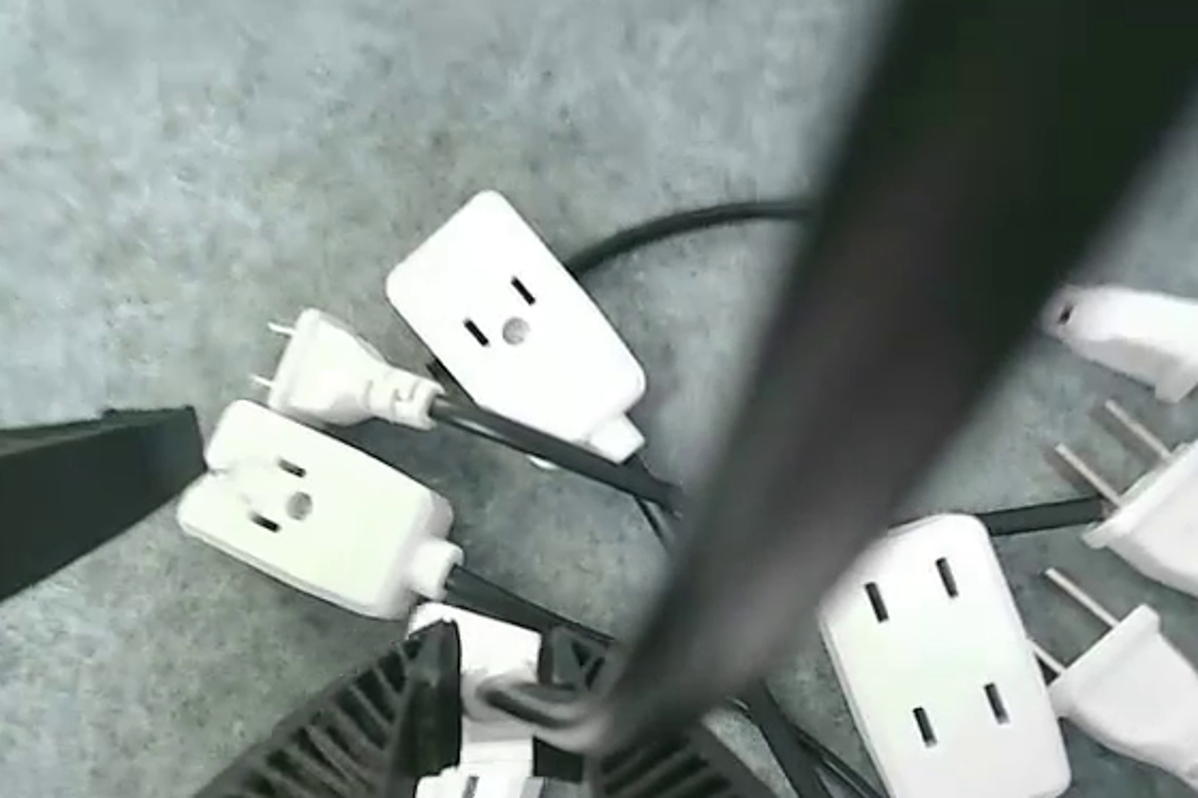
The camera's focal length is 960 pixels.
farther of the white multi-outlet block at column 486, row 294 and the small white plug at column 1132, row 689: The white multi-outlet block.
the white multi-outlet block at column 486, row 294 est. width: 3 cm.
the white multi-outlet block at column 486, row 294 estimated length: 6 cm.
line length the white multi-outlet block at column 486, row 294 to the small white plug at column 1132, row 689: 13 cm.
